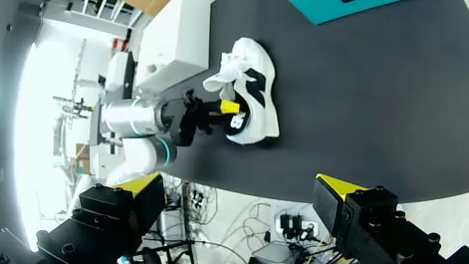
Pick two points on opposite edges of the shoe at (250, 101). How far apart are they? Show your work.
Real size ≈ 22.5 cm
Edges: (228, 54), (267, 137)
Size in the image = √((267 − 228)² + (137 − 54)²) = 92 px
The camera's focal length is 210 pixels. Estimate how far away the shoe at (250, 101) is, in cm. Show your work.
Depth = focal length × real size / size in the image = 210 × 22.5 / 92 = 51.4 cm
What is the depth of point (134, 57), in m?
4.200
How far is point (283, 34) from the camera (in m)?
0.532
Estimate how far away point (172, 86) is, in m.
0.910
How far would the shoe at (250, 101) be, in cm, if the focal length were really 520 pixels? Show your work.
Depth = focal length × real size / size in the image = 520 × 22.5 / 92 = 127.2 cm
